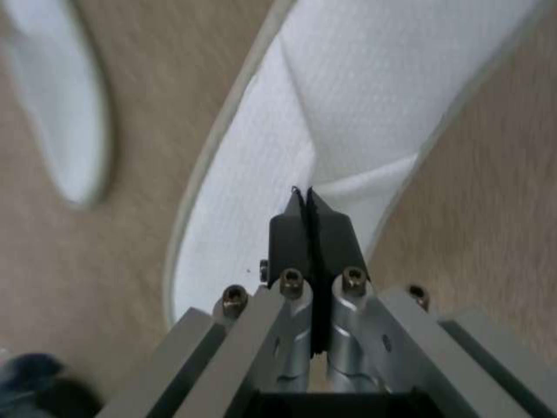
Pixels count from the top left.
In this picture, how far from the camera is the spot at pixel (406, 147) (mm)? 195 millimetres
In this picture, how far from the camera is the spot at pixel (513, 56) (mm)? 176 millimetres
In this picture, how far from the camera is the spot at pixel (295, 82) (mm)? 196 millimetres
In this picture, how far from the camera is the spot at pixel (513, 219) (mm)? 184 millimetres
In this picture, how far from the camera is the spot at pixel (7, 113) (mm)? 358 millimetres
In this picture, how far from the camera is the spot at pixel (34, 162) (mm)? 348 millimetres
